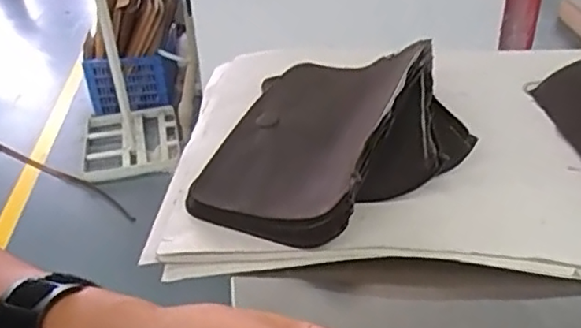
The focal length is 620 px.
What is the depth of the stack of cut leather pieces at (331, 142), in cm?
51.6
